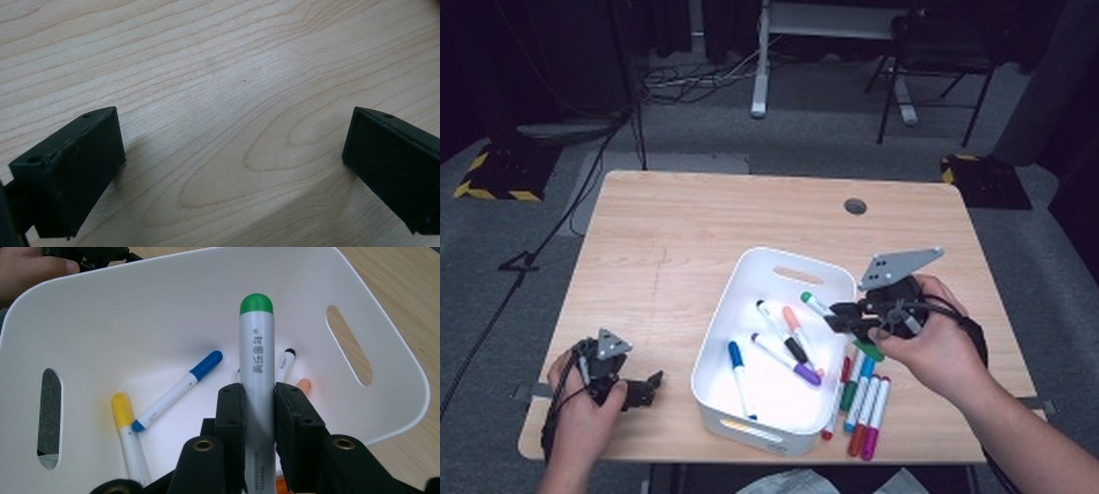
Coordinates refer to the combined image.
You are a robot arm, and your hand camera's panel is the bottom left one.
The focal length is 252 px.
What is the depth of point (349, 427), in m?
0.241
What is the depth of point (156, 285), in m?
0.221
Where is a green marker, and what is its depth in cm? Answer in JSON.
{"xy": [256, 390], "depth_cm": 10.8}
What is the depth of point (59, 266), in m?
0.272
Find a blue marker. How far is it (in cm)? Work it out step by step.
Position in the image: (179, 388)
Endpoints: (133, 431), (220, 352)
Apparent size = √((220 − 133)² + (431 − 352)²) = 118 px
Real size ≈ 13.3 cm
Distance = focal length × real size / apparent size = 252 × 13.3 / 118 = 28.4 cm
